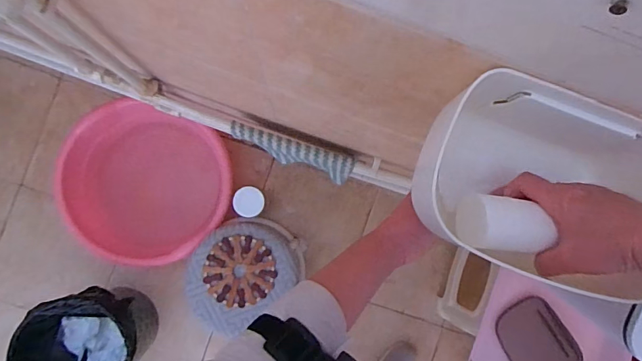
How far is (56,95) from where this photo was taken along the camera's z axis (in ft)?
3.684

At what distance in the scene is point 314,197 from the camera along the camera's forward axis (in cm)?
115.4

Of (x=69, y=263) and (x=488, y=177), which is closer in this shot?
(x=488, y=177)

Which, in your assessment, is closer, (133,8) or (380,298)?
(133,8)

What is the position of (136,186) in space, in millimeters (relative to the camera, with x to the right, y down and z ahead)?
(-493, 18, 1158)

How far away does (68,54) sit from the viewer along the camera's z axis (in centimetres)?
71.8

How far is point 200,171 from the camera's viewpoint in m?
1.271

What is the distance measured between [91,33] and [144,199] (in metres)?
0.692

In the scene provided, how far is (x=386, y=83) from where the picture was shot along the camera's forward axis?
16.16 inches

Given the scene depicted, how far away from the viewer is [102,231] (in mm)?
1124

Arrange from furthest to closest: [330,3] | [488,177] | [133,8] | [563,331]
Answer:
[563,331], [133,8], [488,177], [330,3]

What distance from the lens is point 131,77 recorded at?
2.429 ft

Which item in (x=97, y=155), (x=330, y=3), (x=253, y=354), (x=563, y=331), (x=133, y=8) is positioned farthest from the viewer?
(x=97, y=155)

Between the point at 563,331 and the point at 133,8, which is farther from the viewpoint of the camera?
the point at 563,331

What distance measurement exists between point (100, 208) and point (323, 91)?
2.725 feet

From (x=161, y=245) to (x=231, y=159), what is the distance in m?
0.368

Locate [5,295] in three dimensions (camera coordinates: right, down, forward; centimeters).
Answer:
(-80.6, 29.5, 110.9)

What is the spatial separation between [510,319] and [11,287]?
1.211 m

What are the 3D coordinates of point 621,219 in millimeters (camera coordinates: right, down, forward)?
(203, 27, 281)

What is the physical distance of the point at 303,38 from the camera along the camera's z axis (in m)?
0.380

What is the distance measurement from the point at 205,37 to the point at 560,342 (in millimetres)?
885

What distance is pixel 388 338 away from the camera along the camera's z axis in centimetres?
111.8

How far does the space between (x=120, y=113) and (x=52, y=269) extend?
1.453ft
